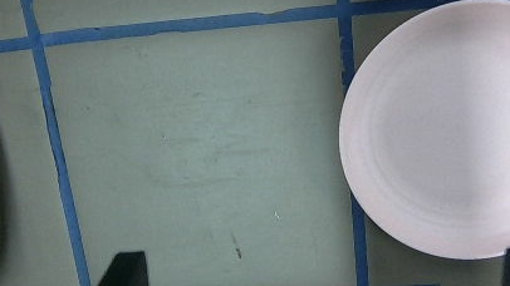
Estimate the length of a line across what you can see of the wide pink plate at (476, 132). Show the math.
True size ≈ 19.6 cm
Edges: (477, 0), (477, 257)
Apparent size = 257 − 0 = 257 px
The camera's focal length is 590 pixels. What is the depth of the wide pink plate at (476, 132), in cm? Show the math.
Depth = focal length × true size ÷ apparent size = 590 × 19.6 ÷ 257 = 45.0 cm
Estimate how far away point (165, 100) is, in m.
0.462
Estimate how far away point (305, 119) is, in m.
0.459
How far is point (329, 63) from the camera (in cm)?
44.7
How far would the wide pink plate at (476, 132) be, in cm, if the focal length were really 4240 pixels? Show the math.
Depth = focal length × true size ÷ apparent size = 4240 × 19.6 ÷ 257 = 323.4 cm
